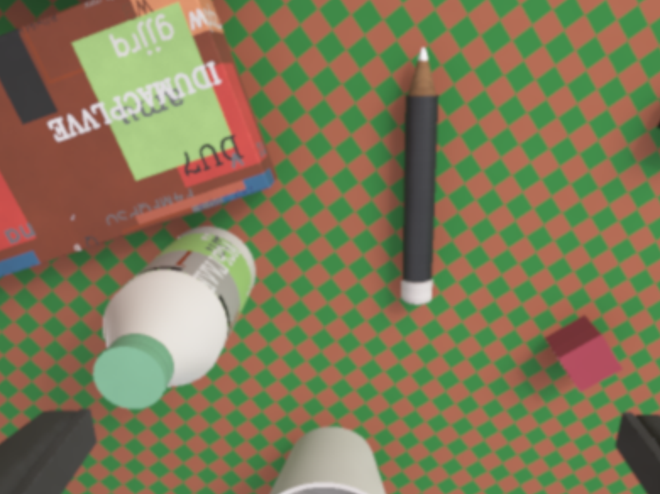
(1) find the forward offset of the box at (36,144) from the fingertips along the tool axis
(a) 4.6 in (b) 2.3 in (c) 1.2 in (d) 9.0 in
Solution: (d) 9.0 in
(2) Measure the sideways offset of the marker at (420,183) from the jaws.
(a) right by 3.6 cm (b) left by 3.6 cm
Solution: (a) right by 3.6 cm
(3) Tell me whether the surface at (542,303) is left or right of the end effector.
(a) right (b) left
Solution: (a) right
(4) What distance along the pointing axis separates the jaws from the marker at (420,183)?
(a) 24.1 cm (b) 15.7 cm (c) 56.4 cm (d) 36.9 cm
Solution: (a) 24.1 cm
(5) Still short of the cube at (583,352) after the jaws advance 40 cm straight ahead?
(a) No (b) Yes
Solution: (a) No
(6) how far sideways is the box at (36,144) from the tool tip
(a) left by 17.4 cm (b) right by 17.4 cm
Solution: (a) left by 17.4 cm
